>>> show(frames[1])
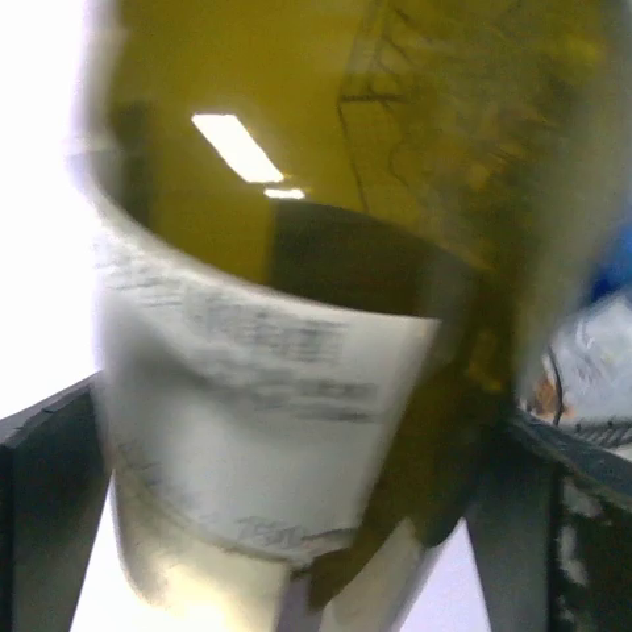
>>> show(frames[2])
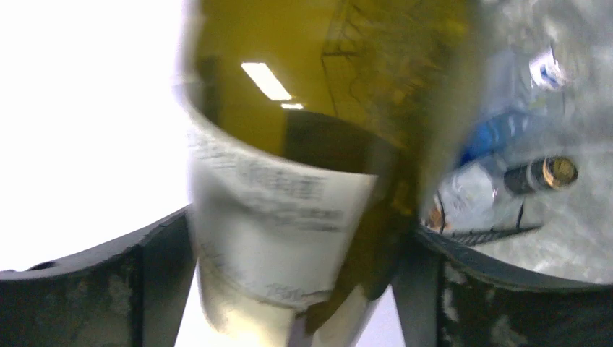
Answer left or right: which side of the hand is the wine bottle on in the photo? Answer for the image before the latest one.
right
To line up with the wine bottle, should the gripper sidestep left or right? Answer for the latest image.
right
